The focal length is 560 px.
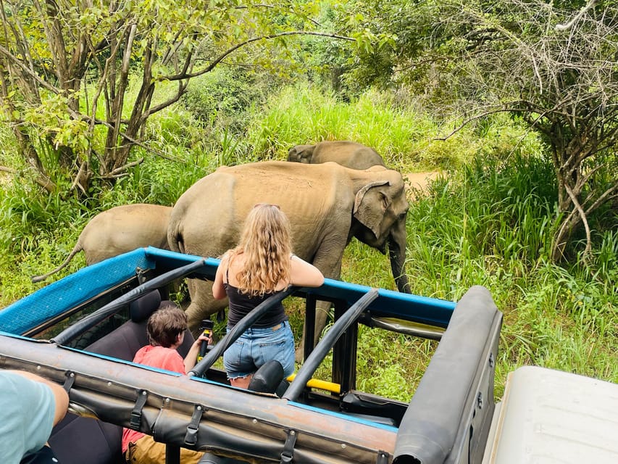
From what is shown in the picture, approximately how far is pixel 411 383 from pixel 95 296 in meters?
2.64

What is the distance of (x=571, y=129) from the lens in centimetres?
564

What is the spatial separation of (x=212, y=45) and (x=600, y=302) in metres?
7.20

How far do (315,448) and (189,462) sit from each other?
109 cm

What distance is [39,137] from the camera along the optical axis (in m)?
6.80

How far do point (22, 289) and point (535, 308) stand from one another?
5412mm

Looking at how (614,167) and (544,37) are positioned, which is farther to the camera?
(614,167)

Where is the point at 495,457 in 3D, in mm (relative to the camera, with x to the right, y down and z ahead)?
(706, 853, 2109)

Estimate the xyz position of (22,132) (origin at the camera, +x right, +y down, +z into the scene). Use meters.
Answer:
(-3.71, -1.29, 7.21)

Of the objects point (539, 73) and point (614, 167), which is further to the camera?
point (614, 167)

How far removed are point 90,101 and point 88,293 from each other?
28.1 ft

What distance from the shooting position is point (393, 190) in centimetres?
560

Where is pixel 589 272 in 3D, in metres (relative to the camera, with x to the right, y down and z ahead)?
(2.85, 0.41, 5.65)

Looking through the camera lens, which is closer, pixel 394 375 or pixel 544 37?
pixel 394 375

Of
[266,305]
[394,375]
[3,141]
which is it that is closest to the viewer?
[266,305]

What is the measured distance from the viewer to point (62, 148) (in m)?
7.30

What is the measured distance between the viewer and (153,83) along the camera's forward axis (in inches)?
290

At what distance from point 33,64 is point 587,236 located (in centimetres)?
769

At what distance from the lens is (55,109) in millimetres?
5941

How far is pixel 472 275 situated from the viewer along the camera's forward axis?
5688mm

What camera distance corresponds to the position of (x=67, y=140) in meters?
5.87

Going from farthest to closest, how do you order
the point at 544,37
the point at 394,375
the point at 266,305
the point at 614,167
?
the point at 614,167
the point at 544,37
the point at 394,375
the point at 266,305

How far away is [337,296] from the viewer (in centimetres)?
333
